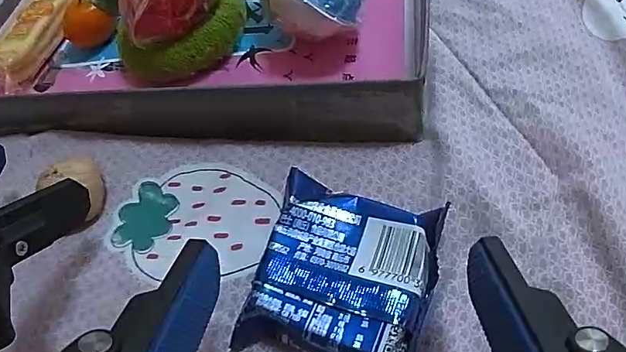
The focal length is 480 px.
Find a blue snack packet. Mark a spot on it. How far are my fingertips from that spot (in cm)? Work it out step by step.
Where the fingertips would meet: pixel (350, 254), depth: about 12.9 cm
Blue snack packet: pixel (344, 278), depth: about 14.1 cm
Ahead = object depth - fingertip depth = 14.1 - 12.9 = 1.2 cm
Right of the fingertips: about -0.2 cm
Down from the fingertips: about 1.1 cm
Total distance = sqrt(ahead^2 + right^2 + down^2) = sqrt(1.2^2 + (-0.2)^2 + 1.1^2) = 1.6 cm
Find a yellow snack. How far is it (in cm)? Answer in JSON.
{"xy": [18, 55], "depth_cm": 24.3}
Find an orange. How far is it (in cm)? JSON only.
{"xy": [87, 24], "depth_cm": 25.4}
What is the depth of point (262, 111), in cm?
19.9
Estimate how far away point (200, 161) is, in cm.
20.5
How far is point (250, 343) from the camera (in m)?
0.146
